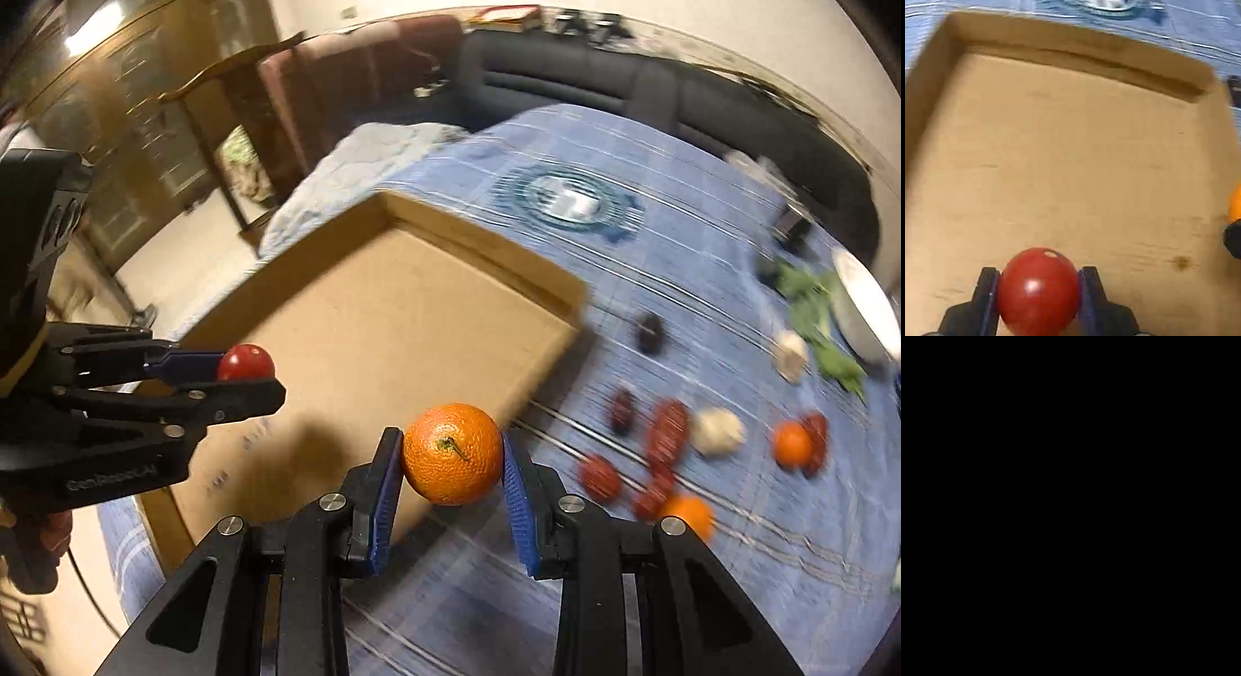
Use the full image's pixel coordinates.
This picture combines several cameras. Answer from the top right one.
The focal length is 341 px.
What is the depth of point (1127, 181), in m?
0.201
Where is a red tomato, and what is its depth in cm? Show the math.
Pixel: (1037, 293)
Edges: (997, 296), (1078, 296)
Span in pixels = 1078 - 997 = 81 px
True span ≈ 2.7 cm
Distance from the camera = focal length * true span / span in pixels = 341 * 2.7 / 81 = 11.4 cm
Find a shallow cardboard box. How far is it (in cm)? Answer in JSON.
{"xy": [1070, 163], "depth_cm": 20.1}
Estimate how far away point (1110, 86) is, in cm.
23.9
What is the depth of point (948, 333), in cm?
8.6
